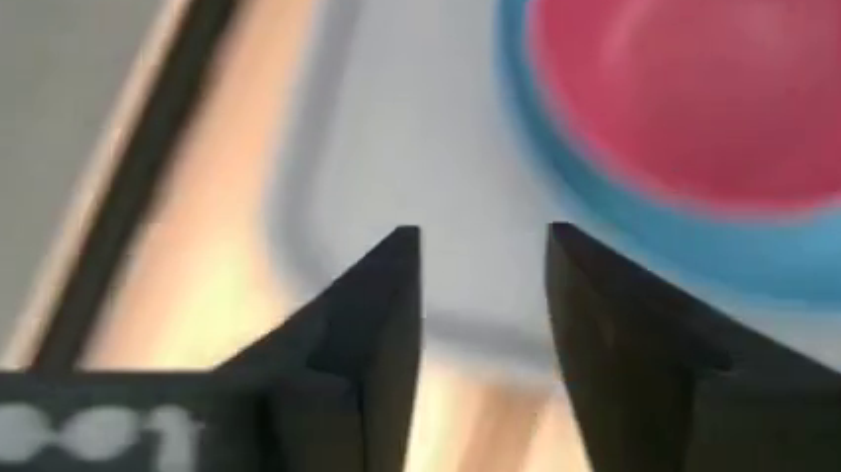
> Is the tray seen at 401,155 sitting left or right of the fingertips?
Pretty sure it's left.
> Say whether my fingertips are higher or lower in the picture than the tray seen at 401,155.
The fingertips are lower in the picture.
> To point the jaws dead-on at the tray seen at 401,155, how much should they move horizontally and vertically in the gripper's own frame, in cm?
Move the gripper 2.6 cm left and 6.2 cm down.
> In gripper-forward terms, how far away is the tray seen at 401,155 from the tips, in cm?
The tray seen at 401,155 is 20.8 cm ahead.
